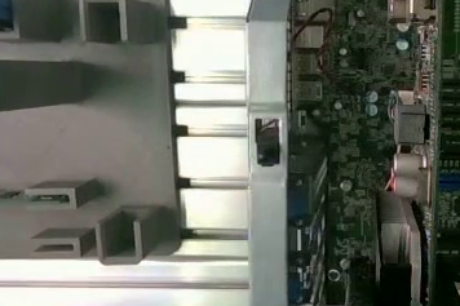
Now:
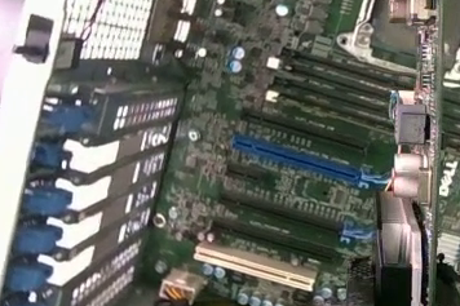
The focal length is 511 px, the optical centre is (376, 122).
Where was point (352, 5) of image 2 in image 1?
out of view
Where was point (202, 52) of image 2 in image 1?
[338, 105]
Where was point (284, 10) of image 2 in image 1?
[405, 44]
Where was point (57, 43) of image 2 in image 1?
[287, 140]
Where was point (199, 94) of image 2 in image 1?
[341, 146]
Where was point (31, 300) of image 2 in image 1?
out of view
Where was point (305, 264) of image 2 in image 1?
out of view
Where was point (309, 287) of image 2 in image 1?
out of view
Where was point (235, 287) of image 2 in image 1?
out of view
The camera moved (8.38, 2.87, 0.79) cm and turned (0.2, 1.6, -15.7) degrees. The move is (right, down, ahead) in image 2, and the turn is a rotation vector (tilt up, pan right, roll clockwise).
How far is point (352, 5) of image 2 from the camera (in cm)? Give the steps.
Same point in image 1: out of view, so can't triangulate
Estimated depth ≈ 34.6 cm
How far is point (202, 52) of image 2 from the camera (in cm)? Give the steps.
Same point in image 1: (338, 105)
Lens distortion: small
Without the rotation = (338, 105) rotated by (-0.2, -1.6, 15.7) degrees = (330, 95)
Parallax in x = 330 − 202 = 128 px
Pixels from centre = 330 − 376 = -46 px
Depth = (focal length × move right − pixels from centre × move ahead) / parallax = (511 × 8.38 − (-46) × 0.79) / 128 = (4282.18 − (-36.34)) / 128 = 4318.52 / 128 = 33.7 cm
